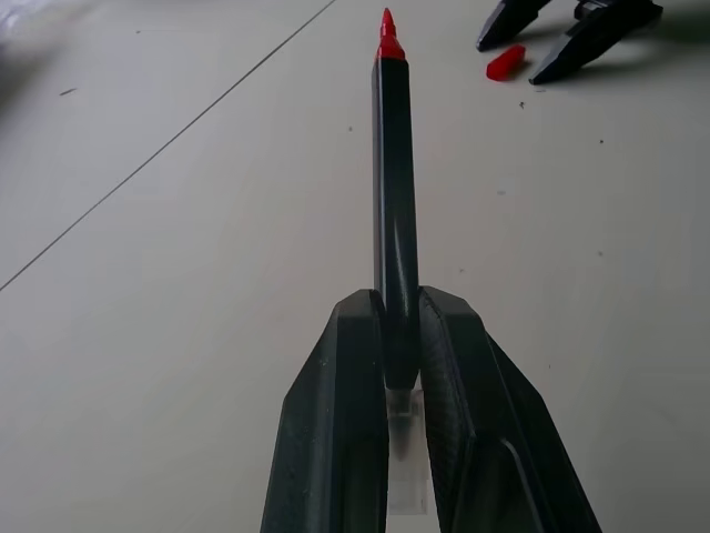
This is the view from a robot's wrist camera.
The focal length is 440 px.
what is distance between point (559, 106) and the thin black marker at (394, 189)
(in millimeters) Tell me briefly. -> Point (559, 106) and the thin black marker at (394, 189) sit about 180 millimetres from each other.
Who's closer to the camera, point (397, 77) or point (333, 392)? Tell me briefly. -> Of point (397, 77) and point (333, 392), the shallower in depth is point (333, 392).
Depth of the thin black marker at (394, 189) from the viewer? (in millimeters) Tell me briefly. -> The thin black marker at (394, 189) appears at a camera distance of 103 millimetres.
Check whether the distance from the camera to point (559, 106) is below 500 millimetres. -> yep
Checking: how far is point (405, 66) from my camera right now? (in millimeters) Tell me briefly. -> Along the camera's viewing axis, point (405, 66) is 110 millimetres out.
